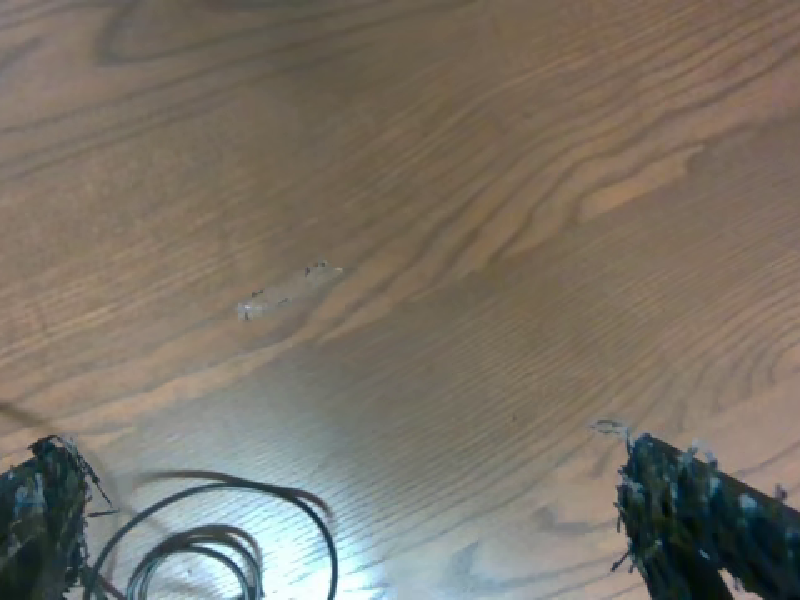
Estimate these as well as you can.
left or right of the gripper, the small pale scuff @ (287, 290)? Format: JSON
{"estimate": "left"}
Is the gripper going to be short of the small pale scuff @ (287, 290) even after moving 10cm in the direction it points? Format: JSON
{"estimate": true}
